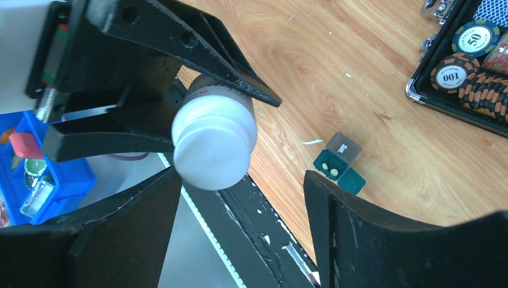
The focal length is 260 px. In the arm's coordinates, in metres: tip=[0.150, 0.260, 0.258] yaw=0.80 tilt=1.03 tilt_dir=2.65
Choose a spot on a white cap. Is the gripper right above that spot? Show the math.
White cap: pixel (212, 150)
Going straight down, the gripper lands at: (241, 173)
Error right in the picture ≈ -0.002 m
Error up in the picture ≈ 0.012 m
Picture right, in the arm's axes = (cos(yaw), sin(yaw)) = (cos(0.80), sin(0.80)) = (0.697, 0.717)
Picture up, in the arm's axes = (-sin(yaw), cos(yaw)) = (-0.717, 0.697)
Move = error right × picture right + error up × picture up = -0.002 × (0.697, 0.717) + 0.012 × (-0.717, 0.697) = (-0.010, 0.007) m
Target = tip + move = (0.150, 0.260) + (-0.010, 0.007) = (0.140, 0.267) m
Distance to move = √((-0.010)² + 0.007²) = 0.012 m
Lined up (within 0.02 m)? 0.012 < 0.02, so yes
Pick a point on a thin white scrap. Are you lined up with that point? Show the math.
Thin white scrap: pixel (316, 141)
Going straight down, the gripper lands at: (241, 173)
Error right in the picture ≈ -0.005 m, ignoring height (the point only appears right of the landing spot because of the viewpoint)
Error up in the picture ≈ 0.038 m
Picture right, in the arm's axes = (cos(yaw), sin(yaw)) = (cos(0.80), sin(0.80)) = (0.697, 0.717)
Picture up, in the arm's axes = (-sin(yaw), cos(yaw)) = (-0.717, 0.697)
Move = error right × picture right + error up × picture up = -0.005 × (0.697, 0.717) + 0.038 × (-0.717, 0.697) = (-0.031, 0.023) m
Target = tip + move = (0.150, 0.260) + (-0.031, 0.023) = (0.119, 0.283) m
Distance to move = √((-0.031)² + 0.023²) = 0.039 m
Lined up (within 0.02 m)? 0.039 ≥ 0.02, so no
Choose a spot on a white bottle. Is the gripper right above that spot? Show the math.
White bottle: pixel (214, 128)
Going straight down, the gripper lands at: (241, 173)
Error right in the picture ≈ 0.002 m
Error up in the picture ≈ 0.022 m
Picture right, in the arm's axes = (cos(yaw), sin(yaw)) = (cos(0.80), sin(0.80)) = (0.697, 0.717)
Picture up, in the arm's axes = (-sin(yaw), cos(yaw)) = (-0.717, 0.697)
Move = error right × picture right + error up × picture up = 0.002 × (0.697, 0.717) + 0.022 × (-0.717, 0.697) = (-0.014, 0.017) m
Target = tip + move = (0.150, 0.260) + (-0.014, 0.017) = (0.136, 0.277) m
Distance to move = √((-0.014)² + 0.017²) = 0.022 m
Lined up (within 0.02 m)? 0.022 ≥ 0.02, so no
